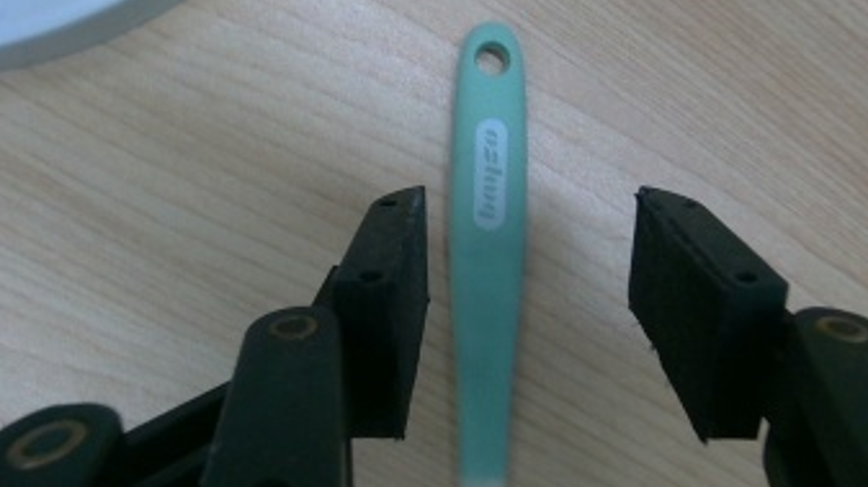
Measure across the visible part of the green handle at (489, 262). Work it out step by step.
Physical size ≈ 1.7 cm
Edges: (449, 262), (524, 262)
Apparent size = 524 − 449 = 75 px
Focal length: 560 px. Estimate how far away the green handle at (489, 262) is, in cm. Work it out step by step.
Depth = focal length × physical size ÷ apparent size = 560 × 1.7 ÷ 75 = 12.7 cm
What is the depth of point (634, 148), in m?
0.136
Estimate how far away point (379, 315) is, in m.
0.072
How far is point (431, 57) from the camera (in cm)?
13.0
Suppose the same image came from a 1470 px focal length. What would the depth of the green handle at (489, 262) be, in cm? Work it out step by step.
Depth = focal length × physical size ÷ apparent size = 1470 × 1.7 ÷ 75 = 33.3 cm
